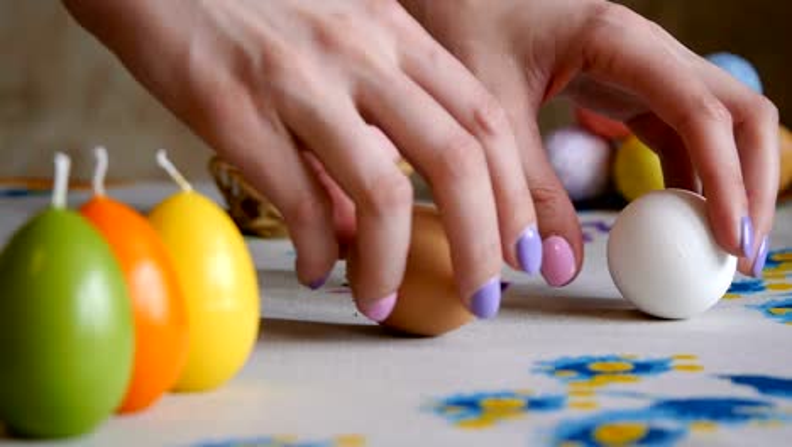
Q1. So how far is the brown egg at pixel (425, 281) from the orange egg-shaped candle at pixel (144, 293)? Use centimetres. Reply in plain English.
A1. In the real scene, the brown egg at pixel (425, 281) and the orange egg-shaped candle at pixel (144, 293) are separated by 12.4 centimeters, point to point.

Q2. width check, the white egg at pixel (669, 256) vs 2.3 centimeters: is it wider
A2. yes

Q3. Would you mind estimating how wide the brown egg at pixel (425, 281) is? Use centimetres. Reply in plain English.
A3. The estimated width of the brown egg at pixel (425, 281) is 4.3 centimeters.

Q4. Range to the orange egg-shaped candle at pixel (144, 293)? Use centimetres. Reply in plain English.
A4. From where the picture was taken, the orange egg-shaped candle at pixel (144, 293) is about 56.2 centimeters away.

